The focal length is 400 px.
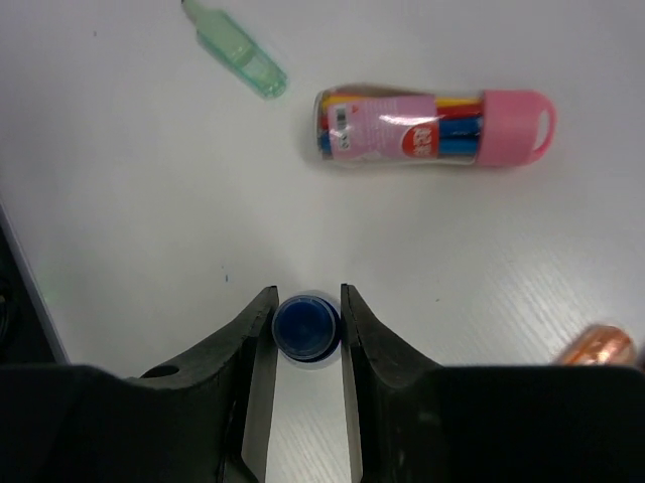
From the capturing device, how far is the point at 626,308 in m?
0.219

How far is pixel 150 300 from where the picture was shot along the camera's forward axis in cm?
27.6

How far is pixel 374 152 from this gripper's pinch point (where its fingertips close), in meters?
0.113

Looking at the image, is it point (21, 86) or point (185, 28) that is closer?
point (185, 28)

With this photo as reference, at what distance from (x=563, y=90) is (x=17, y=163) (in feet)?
1.315

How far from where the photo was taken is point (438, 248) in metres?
0.243

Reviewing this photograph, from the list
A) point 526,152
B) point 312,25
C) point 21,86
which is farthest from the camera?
point 21,86

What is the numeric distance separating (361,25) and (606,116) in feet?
0.544

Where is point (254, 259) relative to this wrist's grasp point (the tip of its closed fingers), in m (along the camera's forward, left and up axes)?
(0.116, 0.041, 0.009)

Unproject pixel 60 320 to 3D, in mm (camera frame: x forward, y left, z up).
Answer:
(287, 192, -56)

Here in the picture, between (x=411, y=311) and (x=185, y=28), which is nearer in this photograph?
(x=411, y=311)

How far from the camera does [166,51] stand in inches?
11.90

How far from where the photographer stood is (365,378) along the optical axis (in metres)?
0.071

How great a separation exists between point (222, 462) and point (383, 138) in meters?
0.190

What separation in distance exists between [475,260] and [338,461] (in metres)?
0.146

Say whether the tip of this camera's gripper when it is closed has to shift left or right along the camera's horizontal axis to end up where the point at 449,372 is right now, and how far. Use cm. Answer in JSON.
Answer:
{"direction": "right", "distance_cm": 1.6}

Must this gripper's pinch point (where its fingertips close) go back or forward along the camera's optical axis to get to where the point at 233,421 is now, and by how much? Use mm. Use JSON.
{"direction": "back", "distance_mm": 78}

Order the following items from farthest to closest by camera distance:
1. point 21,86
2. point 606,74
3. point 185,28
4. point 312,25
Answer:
point 21,86
point 185,28
point 312,25
point 606,74

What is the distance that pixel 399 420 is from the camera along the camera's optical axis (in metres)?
0.049

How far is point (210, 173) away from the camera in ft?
0.921

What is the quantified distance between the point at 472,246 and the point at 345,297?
0.135m

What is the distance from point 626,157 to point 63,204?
1.255ft

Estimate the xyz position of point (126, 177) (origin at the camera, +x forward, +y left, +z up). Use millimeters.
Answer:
(294, 147, 50)

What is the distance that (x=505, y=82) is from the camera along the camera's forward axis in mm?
249

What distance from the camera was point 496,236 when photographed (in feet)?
0.780

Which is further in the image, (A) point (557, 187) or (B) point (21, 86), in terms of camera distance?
(B) point (21, 86)

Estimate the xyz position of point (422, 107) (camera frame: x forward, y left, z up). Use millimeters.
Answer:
(218, -54, 75)
